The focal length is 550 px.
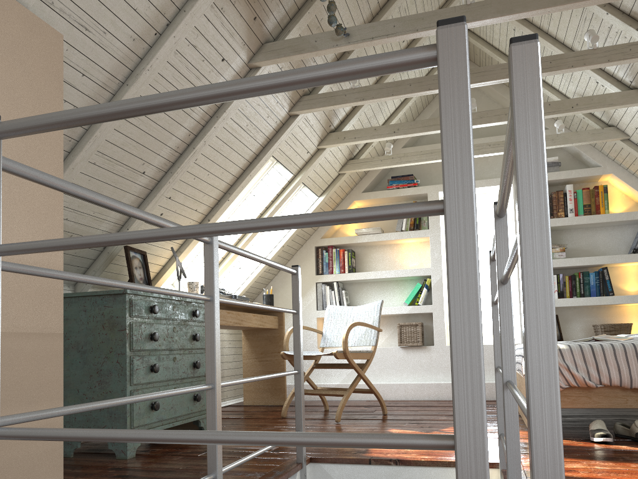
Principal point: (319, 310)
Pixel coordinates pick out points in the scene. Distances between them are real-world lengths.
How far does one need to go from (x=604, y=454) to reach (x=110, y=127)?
2462 millimetres

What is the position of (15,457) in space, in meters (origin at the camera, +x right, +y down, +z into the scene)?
(-0.87, 0.42, 1.57)

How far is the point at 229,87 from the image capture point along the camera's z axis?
658mm

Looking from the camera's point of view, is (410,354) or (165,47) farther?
(410,354)

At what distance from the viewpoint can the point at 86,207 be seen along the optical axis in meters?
2.61

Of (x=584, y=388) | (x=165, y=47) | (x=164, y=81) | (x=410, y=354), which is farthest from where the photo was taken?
(x=410, y=354)

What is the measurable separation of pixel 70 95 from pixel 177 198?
3.37 ft

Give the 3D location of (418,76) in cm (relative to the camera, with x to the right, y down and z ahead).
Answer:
(77, -180, 422)

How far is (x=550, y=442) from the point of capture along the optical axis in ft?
1.94

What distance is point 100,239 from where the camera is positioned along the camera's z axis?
703 mm

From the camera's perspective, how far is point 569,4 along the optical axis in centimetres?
229

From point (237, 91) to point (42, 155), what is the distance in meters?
1.33

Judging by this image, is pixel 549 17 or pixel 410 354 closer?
pixel 549 17

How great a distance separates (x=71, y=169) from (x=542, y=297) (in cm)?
223

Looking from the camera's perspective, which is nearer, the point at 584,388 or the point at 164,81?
the point at 164,81

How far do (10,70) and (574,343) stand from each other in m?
2.68

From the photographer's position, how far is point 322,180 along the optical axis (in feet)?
14.2

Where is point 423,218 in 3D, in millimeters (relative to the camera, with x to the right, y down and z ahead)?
(914, -802, 4770)

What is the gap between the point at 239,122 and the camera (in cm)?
300

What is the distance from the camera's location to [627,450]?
2324mm

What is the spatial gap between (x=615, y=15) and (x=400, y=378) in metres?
2.95

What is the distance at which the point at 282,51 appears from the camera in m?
2.65

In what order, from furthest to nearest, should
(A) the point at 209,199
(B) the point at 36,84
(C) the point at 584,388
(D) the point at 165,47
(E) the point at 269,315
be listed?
(E) the point at 269,315 → (A) the point at 209,199 → (C) the point at 584,388 → (D) the point at 165,47 → (B) the point at 36,84
